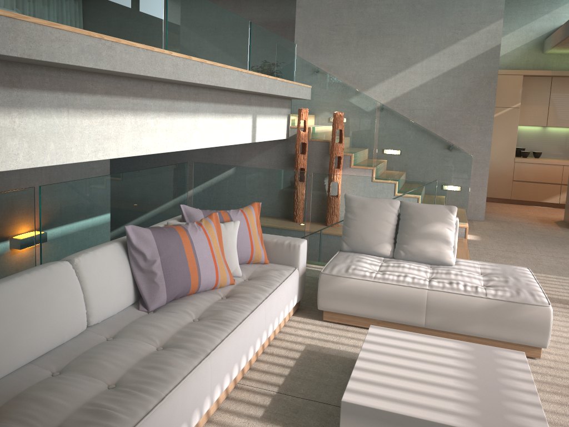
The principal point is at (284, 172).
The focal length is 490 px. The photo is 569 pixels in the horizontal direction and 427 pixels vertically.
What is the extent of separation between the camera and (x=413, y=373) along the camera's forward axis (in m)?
2.57

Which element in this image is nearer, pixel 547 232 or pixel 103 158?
pixel 103 158

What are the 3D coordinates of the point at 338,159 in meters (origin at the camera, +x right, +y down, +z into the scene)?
(0.76, -0.18, 7.00)

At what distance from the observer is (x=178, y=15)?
3933 millimetres

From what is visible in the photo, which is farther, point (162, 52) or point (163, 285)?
point (162, 52)

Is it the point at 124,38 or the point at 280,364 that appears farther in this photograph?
the point at 124,38

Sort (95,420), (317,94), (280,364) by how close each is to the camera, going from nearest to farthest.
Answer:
(95,420)
(280,364)
(317,94)

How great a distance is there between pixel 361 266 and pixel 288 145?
363 centimetres

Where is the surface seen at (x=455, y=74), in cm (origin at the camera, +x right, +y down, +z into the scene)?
(271, -155, 775)

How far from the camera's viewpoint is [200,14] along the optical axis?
4.27 m

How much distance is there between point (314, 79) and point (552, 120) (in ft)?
17.1

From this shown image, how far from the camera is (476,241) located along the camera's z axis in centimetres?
650

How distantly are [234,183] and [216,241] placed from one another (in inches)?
83.8

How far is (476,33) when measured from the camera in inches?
299

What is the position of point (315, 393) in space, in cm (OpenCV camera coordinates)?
(18, 126, 278)

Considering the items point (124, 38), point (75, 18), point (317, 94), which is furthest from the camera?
point (317, 94)

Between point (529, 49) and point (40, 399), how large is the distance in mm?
10301

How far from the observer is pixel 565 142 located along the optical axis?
31.9ft

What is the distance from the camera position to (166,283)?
2924 mm

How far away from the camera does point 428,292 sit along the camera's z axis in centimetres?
345

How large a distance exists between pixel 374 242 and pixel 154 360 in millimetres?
2354

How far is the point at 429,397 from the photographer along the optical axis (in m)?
2.35

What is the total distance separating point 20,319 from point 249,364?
1.35 meters
